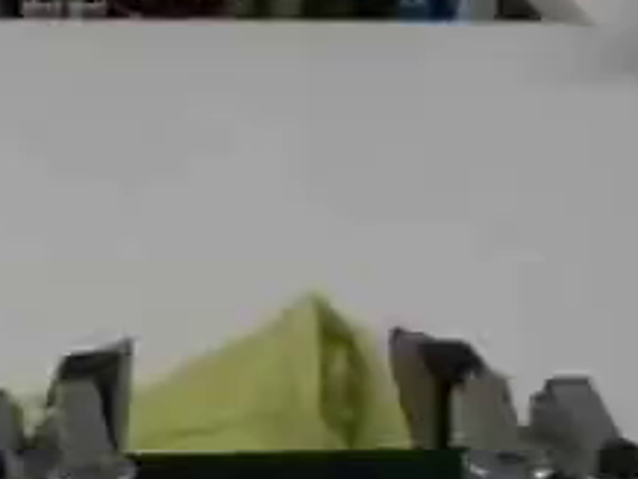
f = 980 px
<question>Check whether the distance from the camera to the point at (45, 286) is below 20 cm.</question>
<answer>No.</answer>
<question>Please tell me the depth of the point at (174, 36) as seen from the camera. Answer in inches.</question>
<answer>The point at (174, 36) sits about 24.8 in away.</answer>
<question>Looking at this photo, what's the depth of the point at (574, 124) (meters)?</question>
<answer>I'd estimate 0.545 m.</answer>
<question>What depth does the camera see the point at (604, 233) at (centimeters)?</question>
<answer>45.0 cm, roughly.</answer>
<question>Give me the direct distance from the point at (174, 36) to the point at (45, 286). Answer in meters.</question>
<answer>Approximately 0.279 m.</answer>
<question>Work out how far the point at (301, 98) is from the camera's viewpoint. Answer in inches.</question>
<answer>Close to 21.9 in.</answer>
